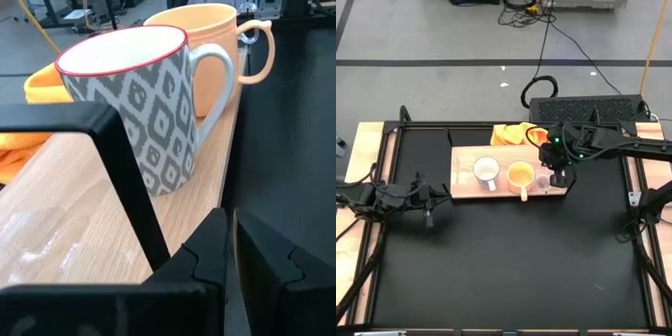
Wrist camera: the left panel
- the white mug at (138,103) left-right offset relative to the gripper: 4.6 cm to the left
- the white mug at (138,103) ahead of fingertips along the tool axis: 7.4 cm
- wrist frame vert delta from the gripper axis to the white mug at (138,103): 3.4 cm up
